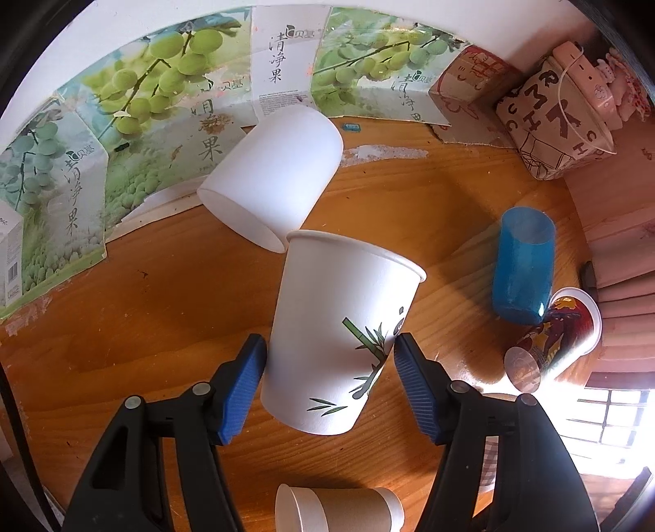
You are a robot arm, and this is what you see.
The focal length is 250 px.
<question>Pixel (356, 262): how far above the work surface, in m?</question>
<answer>about 0.087 m</answer>
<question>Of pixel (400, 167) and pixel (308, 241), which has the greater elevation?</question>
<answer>pixel (308, 241)</answer>
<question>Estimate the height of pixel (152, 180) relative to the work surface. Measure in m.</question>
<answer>about 0.000 m</answer>
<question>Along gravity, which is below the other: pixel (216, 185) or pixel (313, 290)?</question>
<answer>pixel (216, 185)</answer>
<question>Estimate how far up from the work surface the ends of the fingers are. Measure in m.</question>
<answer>about 0.040 m</answer>
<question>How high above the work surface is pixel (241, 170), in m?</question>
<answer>about 0.057 m</answer>
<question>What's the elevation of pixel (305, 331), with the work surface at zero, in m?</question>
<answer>about 0.074 m</answer>
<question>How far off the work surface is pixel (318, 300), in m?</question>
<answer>about 0.079 m</answer>
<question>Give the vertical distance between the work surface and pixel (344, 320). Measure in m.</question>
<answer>about 0.081 m</answer>
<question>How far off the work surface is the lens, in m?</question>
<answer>about 0.172 m</answer>
